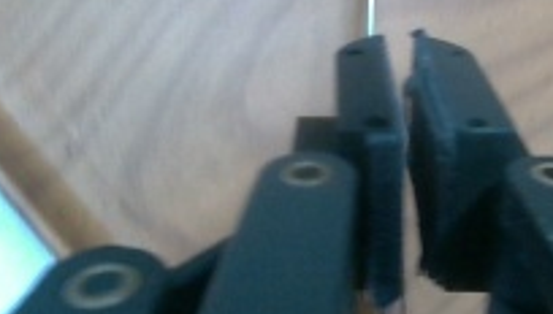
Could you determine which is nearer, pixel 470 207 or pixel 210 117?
pixel 470 207

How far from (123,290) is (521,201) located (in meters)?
0.048

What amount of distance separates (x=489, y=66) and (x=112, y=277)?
0.111 meters

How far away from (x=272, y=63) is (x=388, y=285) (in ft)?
0.219

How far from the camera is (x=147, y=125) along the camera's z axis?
0.135 m

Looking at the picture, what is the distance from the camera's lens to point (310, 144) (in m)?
0.091

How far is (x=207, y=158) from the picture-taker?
0.135 meters

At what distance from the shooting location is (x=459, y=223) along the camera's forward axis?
0.276 ft

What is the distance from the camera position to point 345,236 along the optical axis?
67 mm

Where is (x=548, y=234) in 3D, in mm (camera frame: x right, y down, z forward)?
(31, 9, 64)

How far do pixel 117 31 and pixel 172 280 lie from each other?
83 millimetres

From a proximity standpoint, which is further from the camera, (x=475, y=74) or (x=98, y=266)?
(x=475, y=74)

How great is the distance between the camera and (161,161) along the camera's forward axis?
5.29 inches

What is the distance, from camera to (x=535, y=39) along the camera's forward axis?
5.74 inches

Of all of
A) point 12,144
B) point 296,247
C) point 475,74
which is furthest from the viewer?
point 12,144

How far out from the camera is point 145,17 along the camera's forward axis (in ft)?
0.449

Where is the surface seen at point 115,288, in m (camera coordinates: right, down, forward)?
(-0.017, 0.014, 0.066)

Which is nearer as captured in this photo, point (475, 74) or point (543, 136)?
point (475, 74)

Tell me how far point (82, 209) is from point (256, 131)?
0.133 feet

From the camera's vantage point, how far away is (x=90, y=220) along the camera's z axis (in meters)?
0.132

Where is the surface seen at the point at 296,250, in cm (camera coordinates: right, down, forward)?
(0.2, 1.0, 6.6)

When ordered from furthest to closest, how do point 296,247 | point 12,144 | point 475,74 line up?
point 12,144 > point 475,74 > point 296,247

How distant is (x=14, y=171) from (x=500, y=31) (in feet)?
0.388
